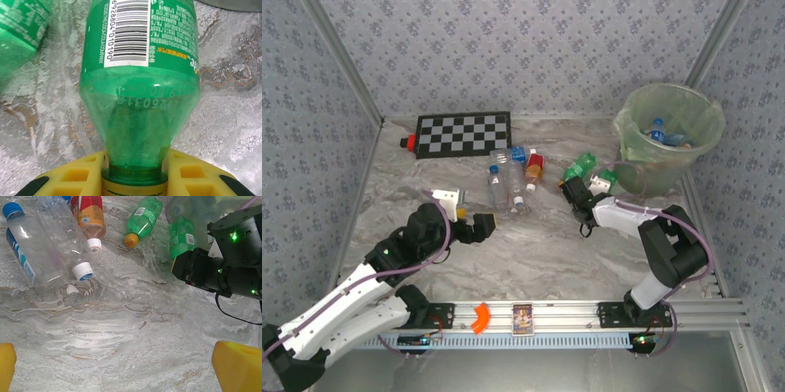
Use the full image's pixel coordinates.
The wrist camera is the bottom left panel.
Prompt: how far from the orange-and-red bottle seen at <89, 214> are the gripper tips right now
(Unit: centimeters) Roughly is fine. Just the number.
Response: 32

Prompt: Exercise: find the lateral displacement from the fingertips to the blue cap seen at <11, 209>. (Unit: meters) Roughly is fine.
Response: 0.16 left

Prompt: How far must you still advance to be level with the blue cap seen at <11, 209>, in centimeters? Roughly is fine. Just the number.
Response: 27

